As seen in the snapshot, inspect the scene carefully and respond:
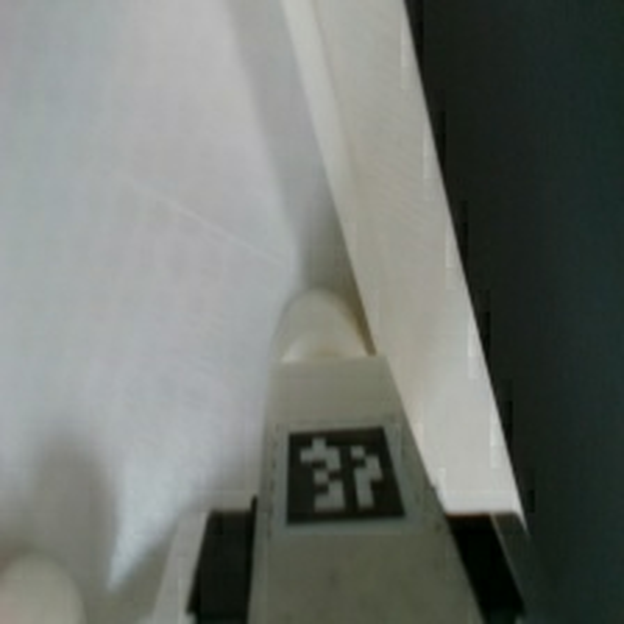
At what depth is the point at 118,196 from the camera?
0.140m

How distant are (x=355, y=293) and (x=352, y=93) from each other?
4.3 centimetres

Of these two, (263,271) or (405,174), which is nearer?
(405,174)

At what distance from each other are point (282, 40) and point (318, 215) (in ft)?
0.106

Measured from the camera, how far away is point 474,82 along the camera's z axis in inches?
5.62

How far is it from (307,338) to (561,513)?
4.29 inches

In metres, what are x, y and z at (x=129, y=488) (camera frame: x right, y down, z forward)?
(-0.066, 0.036, 0.155)

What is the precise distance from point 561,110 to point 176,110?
0.124 meters

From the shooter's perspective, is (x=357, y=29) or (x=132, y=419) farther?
(x=132, y=419)

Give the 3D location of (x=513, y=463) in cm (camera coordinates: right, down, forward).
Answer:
(7.4, 3.3, 16.5)

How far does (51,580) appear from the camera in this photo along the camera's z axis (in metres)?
0.154

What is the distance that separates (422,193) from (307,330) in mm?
43

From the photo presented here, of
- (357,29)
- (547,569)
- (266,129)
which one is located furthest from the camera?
(547,569)

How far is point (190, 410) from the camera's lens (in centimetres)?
15.2

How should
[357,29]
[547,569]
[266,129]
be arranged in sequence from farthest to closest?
[547,569], [266,129], [357,29]

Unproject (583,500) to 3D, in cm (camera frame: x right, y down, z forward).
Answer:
(10.2, 4.2, 16.9)

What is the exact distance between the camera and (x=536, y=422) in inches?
6.41

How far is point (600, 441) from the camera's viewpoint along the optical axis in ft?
0.544

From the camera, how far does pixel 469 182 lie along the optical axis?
0.484ft

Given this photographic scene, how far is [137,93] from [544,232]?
0.136m

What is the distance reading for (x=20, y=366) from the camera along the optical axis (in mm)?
147

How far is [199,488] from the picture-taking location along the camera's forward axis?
0.156 metres
